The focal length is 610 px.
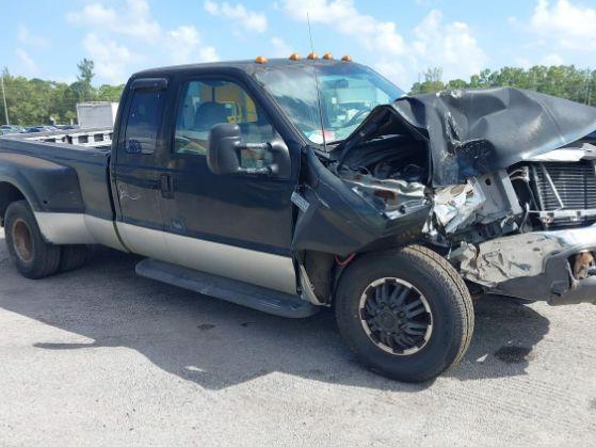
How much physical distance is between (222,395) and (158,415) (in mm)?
412

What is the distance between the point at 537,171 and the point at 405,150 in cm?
82

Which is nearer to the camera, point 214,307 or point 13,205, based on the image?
point 214,307

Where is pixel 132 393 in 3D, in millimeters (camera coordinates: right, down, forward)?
(-1031, 1058, 3826)

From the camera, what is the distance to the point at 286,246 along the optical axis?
4.17 metres

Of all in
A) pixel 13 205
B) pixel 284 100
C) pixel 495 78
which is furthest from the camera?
pixel 495 78

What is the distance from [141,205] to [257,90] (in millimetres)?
1538

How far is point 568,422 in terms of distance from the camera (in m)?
3.29

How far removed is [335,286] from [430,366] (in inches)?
31.1

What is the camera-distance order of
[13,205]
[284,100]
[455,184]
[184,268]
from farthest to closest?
[13,205]
[184,268]
[284,100]
[455,184]

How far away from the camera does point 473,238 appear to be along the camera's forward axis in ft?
12.2

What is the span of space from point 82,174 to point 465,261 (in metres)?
3.70

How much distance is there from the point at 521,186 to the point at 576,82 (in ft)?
107

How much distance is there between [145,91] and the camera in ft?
16.9

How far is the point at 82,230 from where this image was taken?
5912 mm

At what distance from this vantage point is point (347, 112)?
4.69 m

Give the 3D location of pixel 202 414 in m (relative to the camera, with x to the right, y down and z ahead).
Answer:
(-0.56, 1.10, 3.55)

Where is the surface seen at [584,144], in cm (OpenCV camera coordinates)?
(203, -56, 434)

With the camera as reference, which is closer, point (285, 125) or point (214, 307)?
point (285, 125)

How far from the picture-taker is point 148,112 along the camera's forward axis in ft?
16.7

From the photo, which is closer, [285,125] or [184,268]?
[285,125]

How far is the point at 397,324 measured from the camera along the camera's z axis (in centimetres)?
376

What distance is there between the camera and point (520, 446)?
3098 mm
